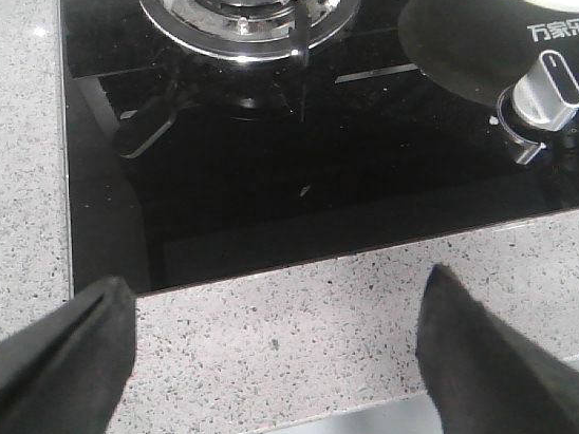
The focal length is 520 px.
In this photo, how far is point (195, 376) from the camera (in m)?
0.288

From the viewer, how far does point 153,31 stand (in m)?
0.383

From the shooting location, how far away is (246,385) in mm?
287

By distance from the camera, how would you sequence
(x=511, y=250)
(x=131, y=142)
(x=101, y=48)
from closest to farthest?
(x=511, y=250) < (x=131, y=142) < (x=101, y=48)

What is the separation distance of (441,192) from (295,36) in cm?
15.2

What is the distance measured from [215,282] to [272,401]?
0.243ft

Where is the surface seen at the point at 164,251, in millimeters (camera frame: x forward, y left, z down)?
(316, 76, 21)

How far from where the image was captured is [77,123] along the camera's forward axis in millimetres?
352

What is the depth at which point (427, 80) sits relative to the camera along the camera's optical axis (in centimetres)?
36.9

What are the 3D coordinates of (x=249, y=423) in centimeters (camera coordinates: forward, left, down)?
(28.0, 2.1, 10.9)

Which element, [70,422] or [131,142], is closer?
[70,422]

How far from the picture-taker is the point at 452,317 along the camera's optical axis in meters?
0.101

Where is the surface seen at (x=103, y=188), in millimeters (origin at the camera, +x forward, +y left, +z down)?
(332, 118, -18)

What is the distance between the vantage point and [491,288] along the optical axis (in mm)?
314

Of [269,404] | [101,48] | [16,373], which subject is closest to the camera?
[16,373]

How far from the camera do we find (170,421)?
0.279 meters

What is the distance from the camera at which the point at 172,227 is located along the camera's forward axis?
322 mm

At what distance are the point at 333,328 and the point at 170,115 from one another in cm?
17.9

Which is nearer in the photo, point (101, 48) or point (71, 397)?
point (71, 397)

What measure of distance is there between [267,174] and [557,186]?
0.187 m

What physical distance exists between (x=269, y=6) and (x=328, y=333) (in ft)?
0.755

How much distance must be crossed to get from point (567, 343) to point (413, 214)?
4.42 inches

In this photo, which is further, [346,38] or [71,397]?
[346,38]
